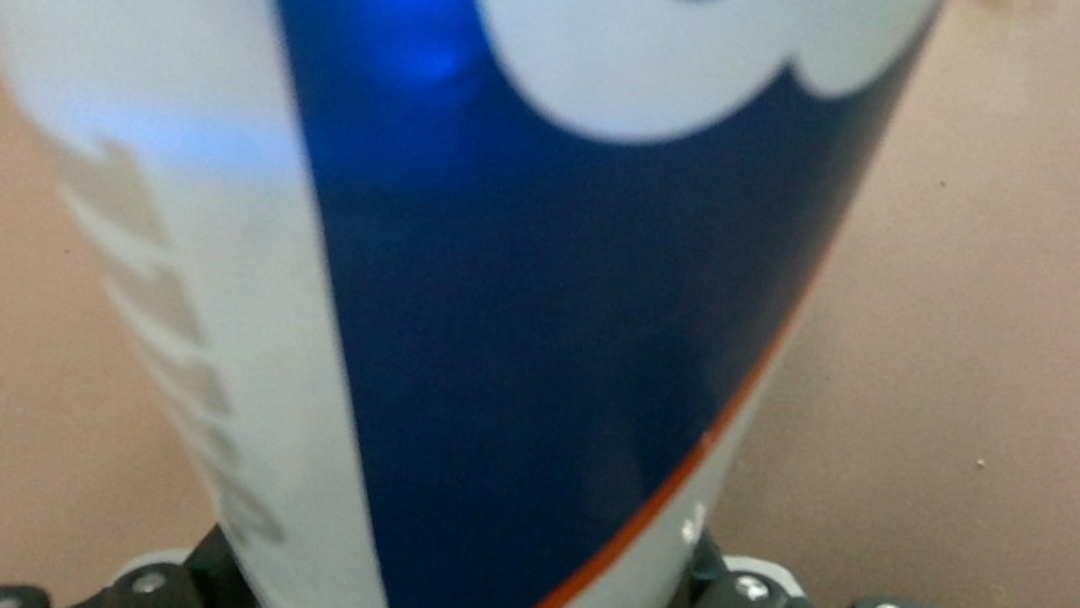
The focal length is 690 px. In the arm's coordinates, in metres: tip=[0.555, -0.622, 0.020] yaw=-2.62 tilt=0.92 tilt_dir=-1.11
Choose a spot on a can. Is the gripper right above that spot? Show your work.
Can: at (530, 225)
Spot straight below the gripper: (470, 569)
Error right in the picture ≈ 0.005 m
Error up in the picture ≈ -0.021 m (measured parallel to the ground, though from here the point appears above the landing spot)
Picture right, in the arm's axes = (cos(yaw), sin(yaw)) = (cos(-2.62), sin(-2.62)) = (-0.867, -0.498)
Picture up, in the arm's axes = (-sin(yaw), cos(yaw)) = (0.498, -0.867)
Move = error right * picture right + error up * picture up = 0.005 * (-0.867, -0.498) + (-0.021) * (0.498, -0.867) = (-0.015, 0.016) m
Target = tip + move = (0.555, -0.622) + (-0.015, 0.016) = (0.540, -0.606) m
Length of the move = sqrt((-0.015)^2 + 0.016^2) = 0.022 m
Lined up (within 0.02 m)? 0.022 >= 0.02, so no
